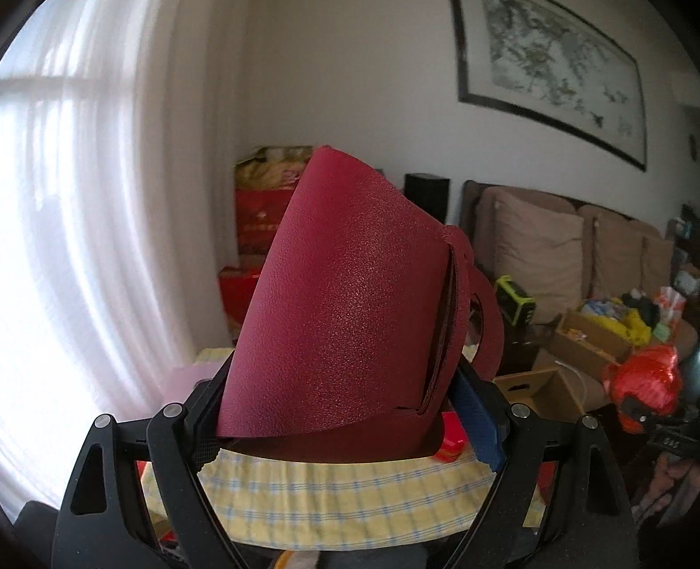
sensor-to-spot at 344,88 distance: 0.949 m
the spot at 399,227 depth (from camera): 0.093 m
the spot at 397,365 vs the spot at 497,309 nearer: the spot at 397,365
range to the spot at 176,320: 0.501 m
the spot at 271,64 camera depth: 0.859 m
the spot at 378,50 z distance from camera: 0.866 m
